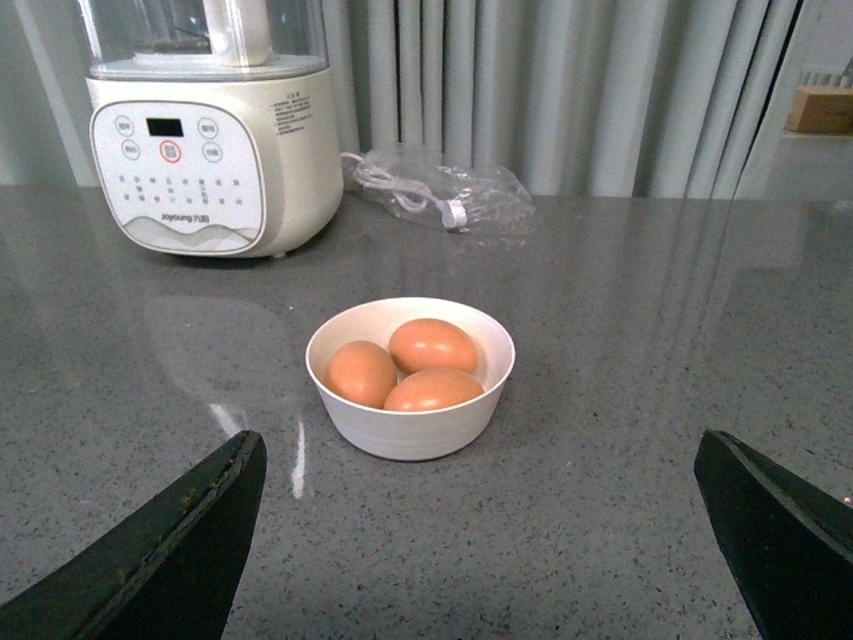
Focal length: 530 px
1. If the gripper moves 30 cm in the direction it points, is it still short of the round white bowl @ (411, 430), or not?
nope
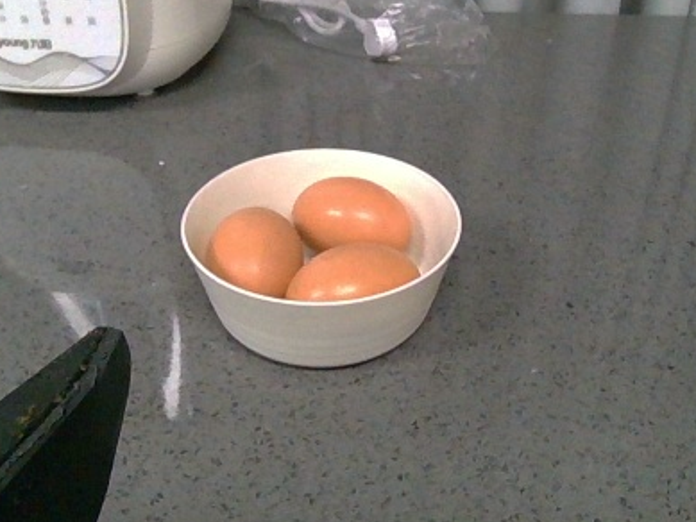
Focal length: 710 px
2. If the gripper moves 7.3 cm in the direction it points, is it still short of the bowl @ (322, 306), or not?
yep
